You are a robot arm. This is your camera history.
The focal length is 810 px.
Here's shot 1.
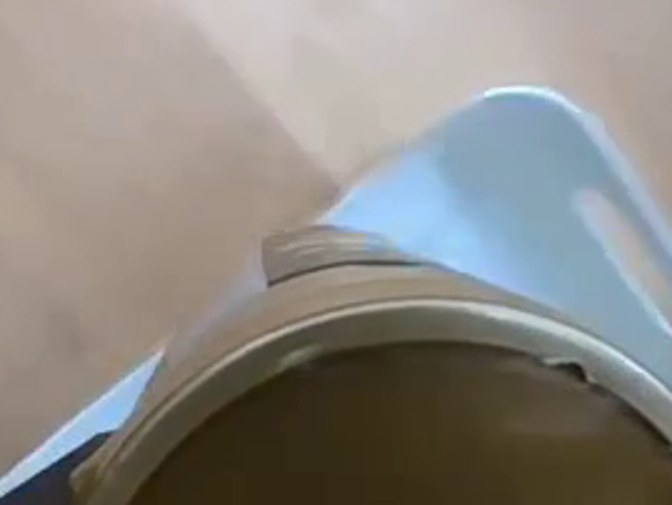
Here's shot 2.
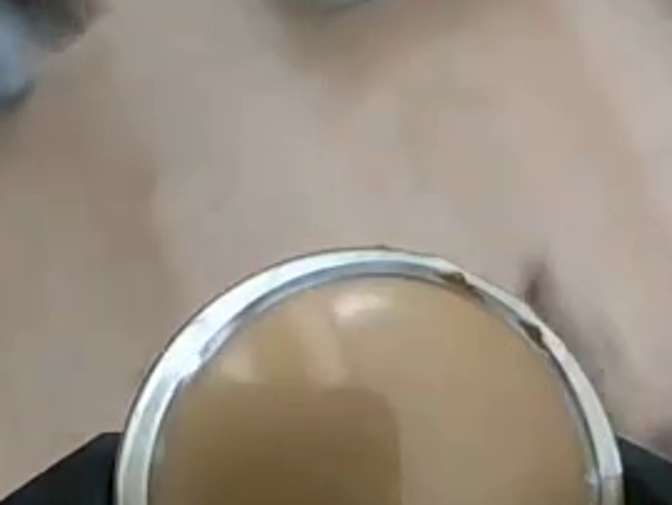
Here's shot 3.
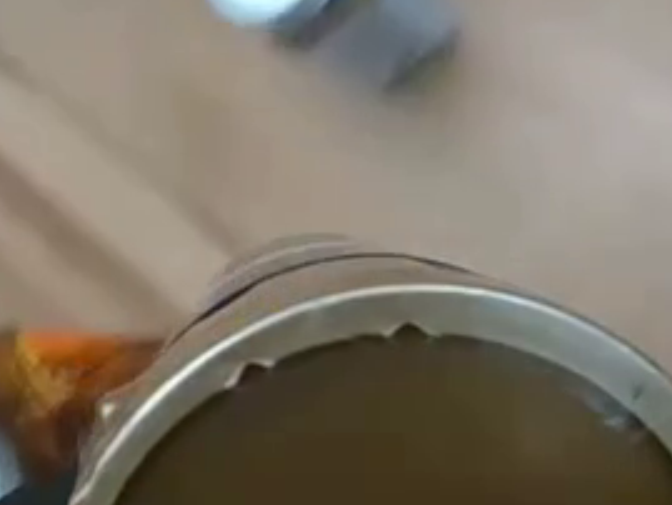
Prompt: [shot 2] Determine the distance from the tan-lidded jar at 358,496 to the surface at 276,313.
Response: 2.2 cm

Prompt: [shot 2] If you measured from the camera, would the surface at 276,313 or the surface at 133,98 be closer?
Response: the surface at 276,313

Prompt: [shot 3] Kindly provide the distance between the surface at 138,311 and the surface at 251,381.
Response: 34.0 cm

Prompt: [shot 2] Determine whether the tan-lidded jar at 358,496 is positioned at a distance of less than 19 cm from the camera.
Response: yes

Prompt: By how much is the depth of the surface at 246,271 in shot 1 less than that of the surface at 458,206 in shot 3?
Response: 5.0 cm

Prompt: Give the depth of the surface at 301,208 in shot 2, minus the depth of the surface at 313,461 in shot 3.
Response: 34.7 cm

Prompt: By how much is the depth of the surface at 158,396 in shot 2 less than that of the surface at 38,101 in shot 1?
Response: 17.8 cm

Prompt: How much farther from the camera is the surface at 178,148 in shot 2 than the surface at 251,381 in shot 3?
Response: 36.2 cm

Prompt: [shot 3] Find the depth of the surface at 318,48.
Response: 28.4 cm

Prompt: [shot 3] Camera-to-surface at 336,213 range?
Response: 34.9 cm

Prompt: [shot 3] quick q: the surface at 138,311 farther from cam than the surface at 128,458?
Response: yes

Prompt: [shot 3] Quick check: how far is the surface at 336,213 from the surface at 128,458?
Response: 28.4 cm

